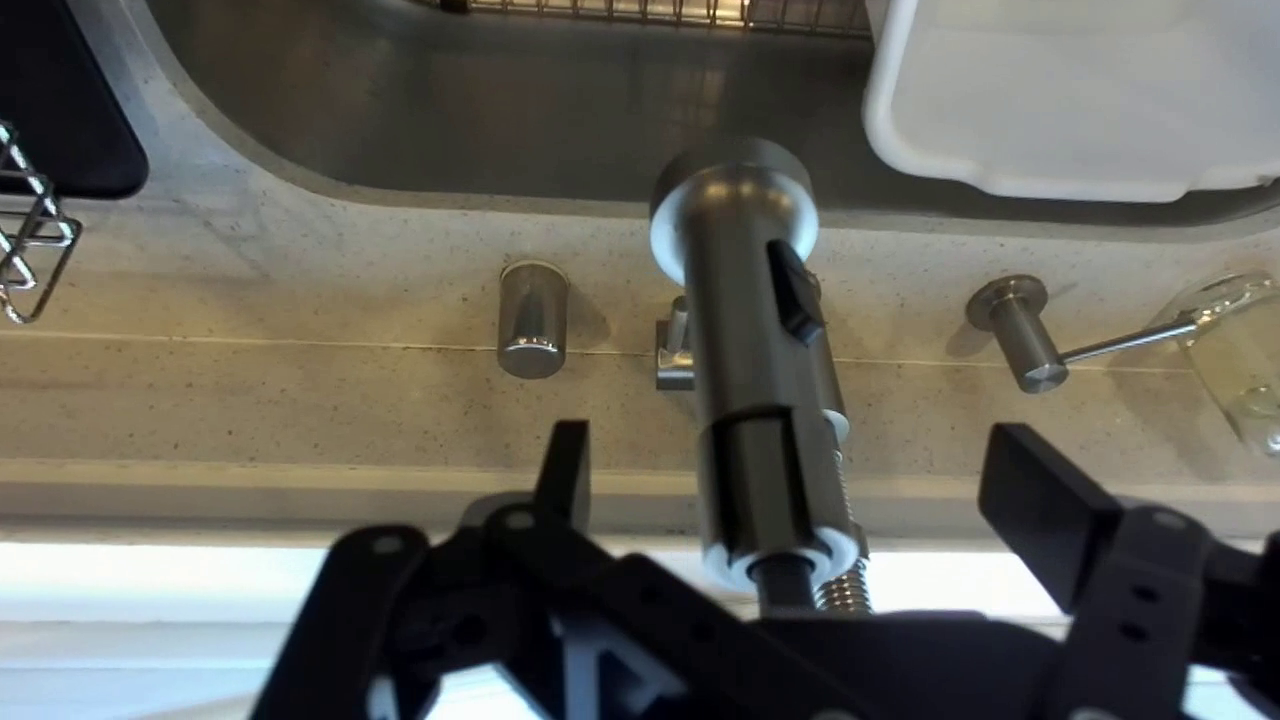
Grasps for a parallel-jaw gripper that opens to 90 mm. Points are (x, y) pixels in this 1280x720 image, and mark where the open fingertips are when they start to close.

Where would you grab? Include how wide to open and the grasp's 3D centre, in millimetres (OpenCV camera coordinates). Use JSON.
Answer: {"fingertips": [[483, 316], [582, 326]], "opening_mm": 63, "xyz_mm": [-71, -26, 468]}

